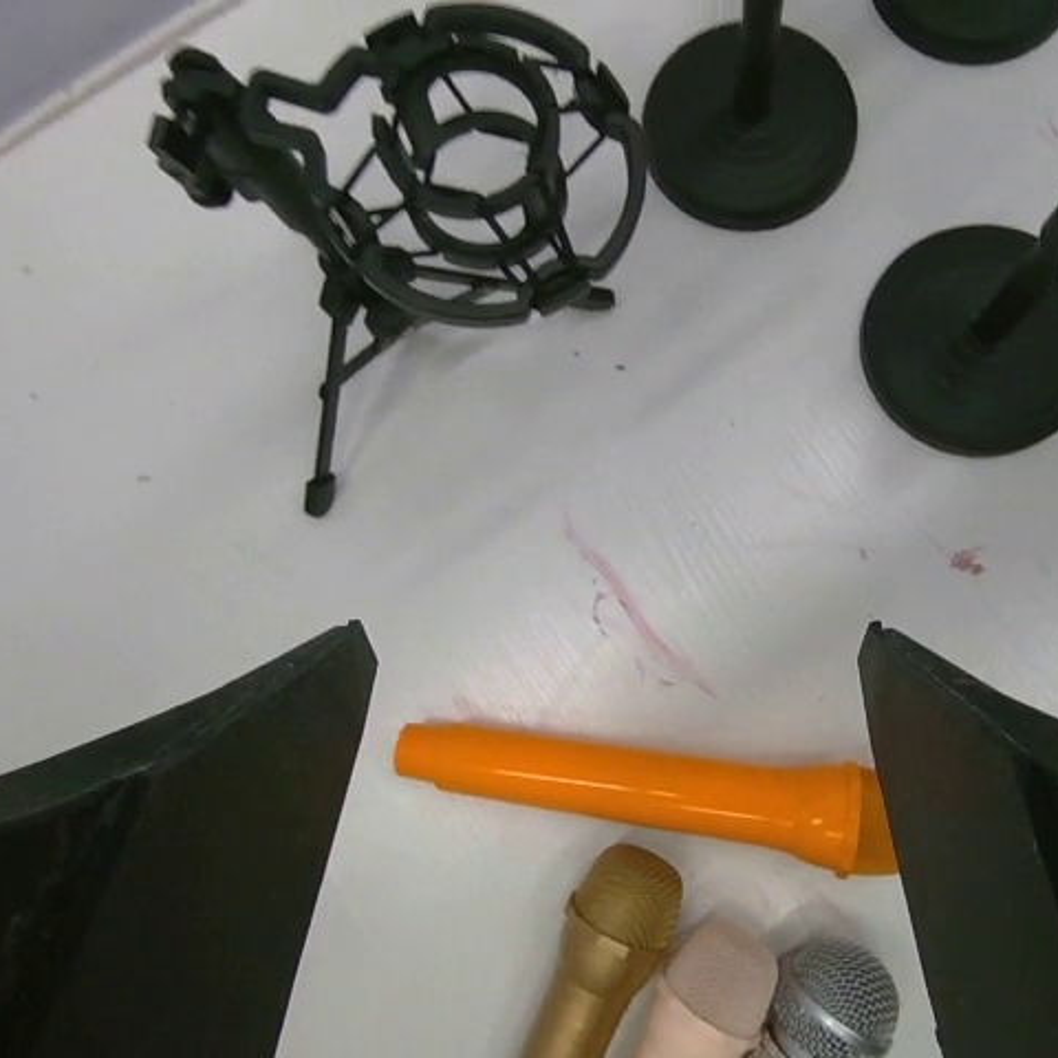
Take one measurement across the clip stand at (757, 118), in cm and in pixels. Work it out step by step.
Real span ~ 11.2 cm
Endpoints: (670, 199), (829, 53)
Apparent span = sqrt((829 - 670)**2 + (199 - 53)**2) = 216 px
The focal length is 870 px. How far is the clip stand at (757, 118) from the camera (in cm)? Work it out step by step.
Distance = focal length * real span / apparent span = 870 * 11.2 / 216 = 45.1 cm
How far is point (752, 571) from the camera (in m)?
0.417
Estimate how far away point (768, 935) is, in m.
0.396
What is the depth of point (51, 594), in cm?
43.1
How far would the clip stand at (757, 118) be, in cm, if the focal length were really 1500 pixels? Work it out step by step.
Distance = focal length * real span / apparent span = 1500 * 11.2 / 216 = 77.8 cm
